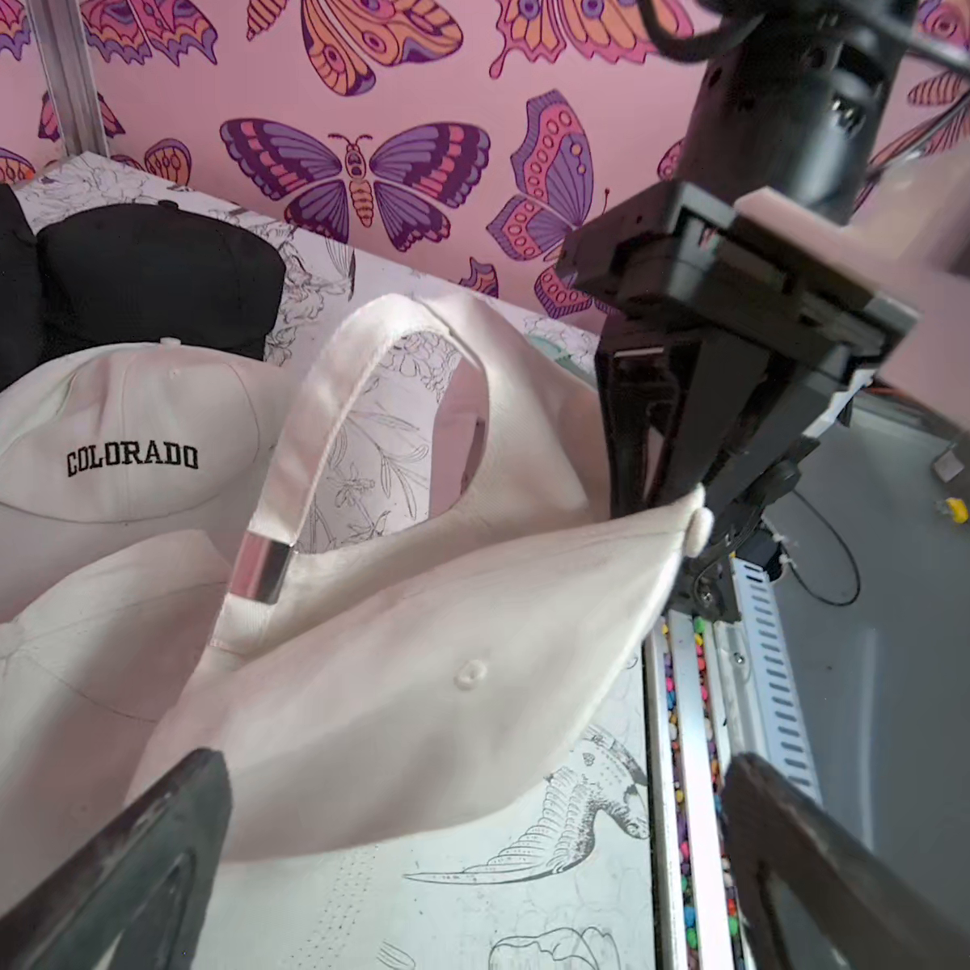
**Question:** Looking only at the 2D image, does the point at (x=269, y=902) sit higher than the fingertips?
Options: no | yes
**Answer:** no

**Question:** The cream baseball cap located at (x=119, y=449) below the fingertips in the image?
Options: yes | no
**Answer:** no

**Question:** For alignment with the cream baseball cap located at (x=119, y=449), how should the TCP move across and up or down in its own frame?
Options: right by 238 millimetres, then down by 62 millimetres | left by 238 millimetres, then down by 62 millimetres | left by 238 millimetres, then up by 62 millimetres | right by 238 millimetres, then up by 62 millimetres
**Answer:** left by 238 millimetres, then down by 62 millimetres

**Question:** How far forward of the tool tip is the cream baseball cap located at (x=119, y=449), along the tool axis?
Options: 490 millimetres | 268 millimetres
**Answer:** 268 millimetres

